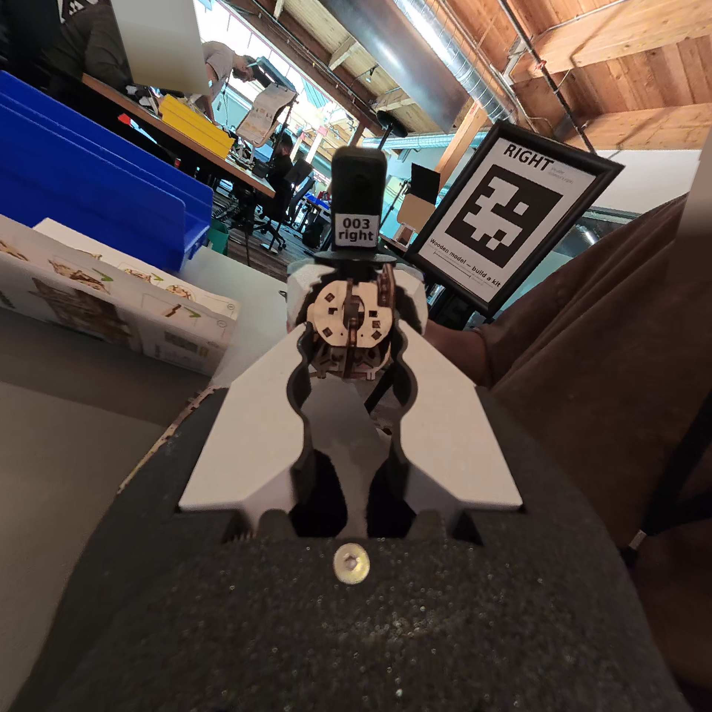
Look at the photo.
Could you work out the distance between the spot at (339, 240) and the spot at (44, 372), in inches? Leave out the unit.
9.2

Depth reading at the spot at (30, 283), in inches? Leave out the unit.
6.5

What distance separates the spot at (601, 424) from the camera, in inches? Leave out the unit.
10.8

